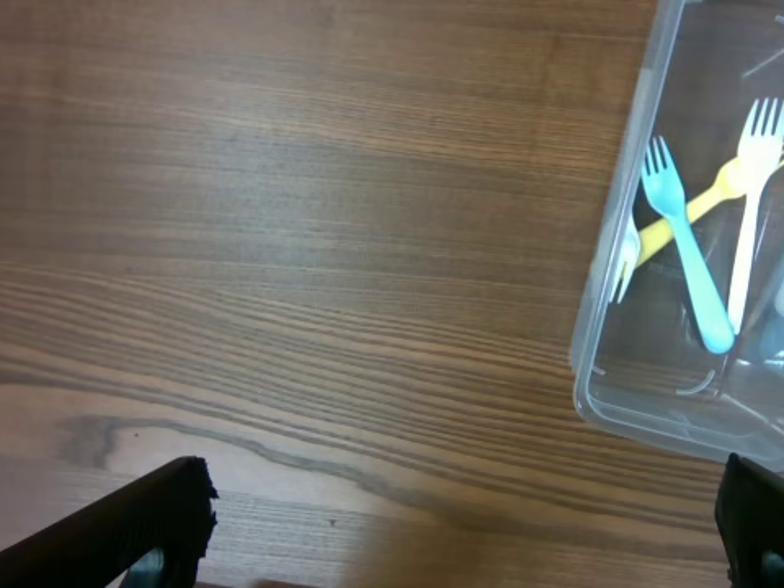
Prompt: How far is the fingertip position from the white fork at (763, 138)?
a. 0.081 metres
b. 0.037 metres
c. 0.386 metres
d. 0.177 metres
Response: c. 0.386 metres

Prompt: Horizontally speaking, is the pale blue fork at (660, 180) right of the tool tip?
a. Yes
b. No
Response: a. Yes

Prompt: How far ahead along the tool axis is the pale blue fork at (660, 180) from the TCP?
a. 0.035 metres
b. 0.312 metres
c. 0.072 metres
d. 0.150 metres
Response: b. 0.312 metres

